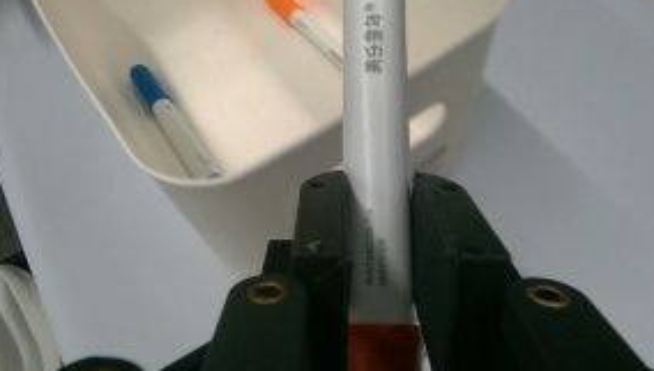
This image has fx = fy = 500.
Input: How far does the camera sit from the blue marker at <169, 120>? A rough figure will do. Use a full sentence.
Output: From the lens, the blue marker at <169, 120> is about 35 centimeters away.
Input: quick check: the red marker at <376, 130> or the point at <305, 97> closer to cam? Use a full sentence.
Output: The red marker at <376, 130> and the point at <305, 97> differ in depth, and the closer of them is the red marker at <376, 130>.
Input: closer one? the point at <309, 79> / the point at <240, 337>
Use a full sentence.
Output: Between the point at <309, 79> and the point at <240, 337>, the one that comes first in depth is the point at <240, 337>.
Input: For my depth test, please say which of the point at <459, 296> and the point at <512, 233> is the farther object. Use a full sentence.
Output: Of the point at <459, 296> and the point at <512, 233>, the one with the larger depth is the point at <512, 233>.
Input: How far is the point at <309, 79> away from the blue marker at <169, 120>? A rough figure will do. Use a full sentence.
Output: The actual distance between the point at <309, 79> and the blue marker at <169, 120> is close to 11 centimeters.
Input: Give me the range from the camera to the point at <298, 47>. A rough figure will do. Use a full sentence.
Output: In camera coordinates, the point at <298, 47> has a depth of 39 centimeters.
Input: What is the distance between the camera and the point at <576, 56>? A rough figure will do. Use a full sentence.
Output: From the lens, the point at <576, 56> is about 38 centimeters away.
